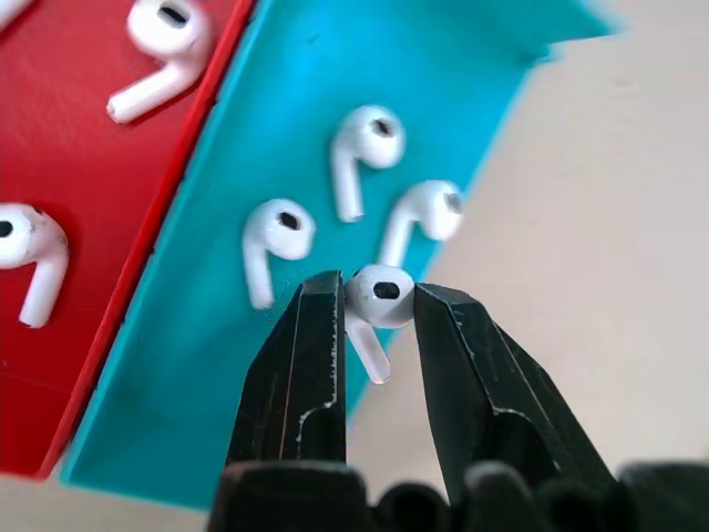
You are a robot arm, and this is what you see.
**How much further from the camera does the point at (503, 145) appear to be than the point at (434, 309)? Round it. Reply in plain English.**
The extra depth of the point at (503, 145) over the point at (434, 309) is 4 centimeters.

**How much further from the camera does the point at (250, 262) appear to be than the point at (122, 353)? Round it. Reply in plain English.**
The extra depth of the point at (250, 262) over the point at (122, 353) is 2 centimeters.

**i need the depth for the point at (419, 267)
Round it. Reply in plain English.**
Relative to the camera, the point at (419, 267) sits at a depth of 13 centimeters.

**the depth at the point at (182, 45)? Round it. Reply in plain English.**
Looking through the camera, the point at (182, 45) is about 9 centimeters away.

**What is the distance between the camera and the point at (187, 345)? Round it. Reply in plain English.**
Measured from the camera, the point at (187, 345) is 12 centimeters away.

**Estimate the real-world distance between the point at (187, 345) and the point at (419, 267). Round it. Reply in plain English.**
The real-world distance between the point at (187, 345) and the point at (419, 267) is approximately 7 centimeters.

